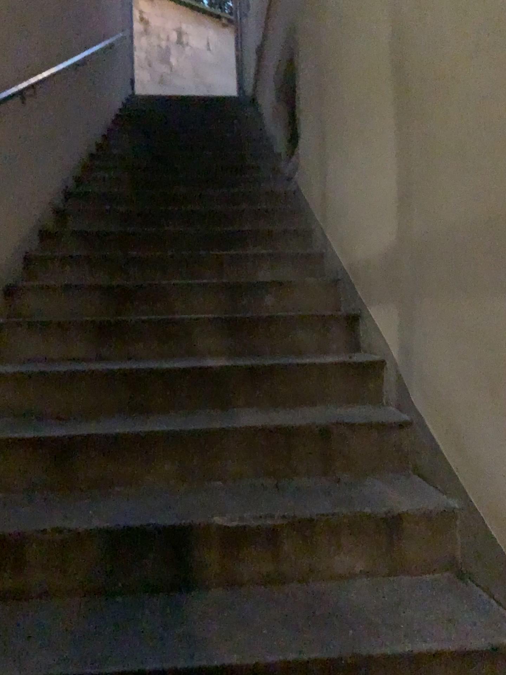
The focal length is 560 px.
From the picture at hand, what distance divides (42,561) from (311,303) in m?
1.65

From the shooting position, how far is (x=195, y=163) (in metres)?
4.79

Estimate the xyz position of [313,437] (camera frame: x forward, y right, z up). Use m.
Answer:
(1.83, 0.20, -0.35)

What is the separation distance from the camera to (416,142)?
5.88 ft

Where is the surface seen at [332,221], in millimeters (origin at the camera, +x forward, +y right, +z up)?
(3012, 429, 581)

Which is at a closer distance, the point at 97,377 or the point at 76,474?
the point at 76,474

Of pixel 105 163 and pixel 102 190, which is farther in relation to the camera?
pixel 105 163

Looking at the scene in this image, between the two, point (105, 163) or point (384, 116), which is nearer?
point (384, 116)

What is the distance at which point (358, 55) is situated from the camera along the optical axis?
2.41 metres

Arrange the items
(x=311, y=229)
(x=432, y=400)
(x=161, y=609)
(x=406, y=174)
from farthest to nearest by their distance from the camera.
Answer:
1. (x=311, y=229)
2. (x=406, y=174)
3. (x=432, y=400)
4. (x=161, y=609)

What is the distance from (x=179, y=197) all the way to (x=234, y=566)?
3118 millimetres

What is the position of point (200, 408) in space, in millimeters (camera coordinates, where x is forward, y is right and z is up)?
(2045, -187, -285)

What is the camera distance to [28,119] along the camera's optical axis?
2998 mm

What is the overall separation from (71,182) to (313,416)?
3.14 meters

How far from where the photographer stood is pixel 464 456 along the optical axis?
59.4 inches

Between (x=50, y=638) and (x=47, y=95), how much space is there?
310 centimetres

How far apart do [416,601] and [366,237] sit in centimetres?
148

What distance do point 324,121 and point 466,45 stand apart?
1756 mm

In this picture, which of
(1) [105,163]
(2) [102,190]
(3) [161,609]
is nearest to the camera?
(3) [161,609]

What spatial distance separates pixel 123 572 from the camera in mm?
1455

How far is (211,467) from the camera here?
5.83 feet

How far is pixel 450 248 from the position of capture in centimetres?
155

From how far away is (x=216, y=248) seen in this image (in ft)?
11.1
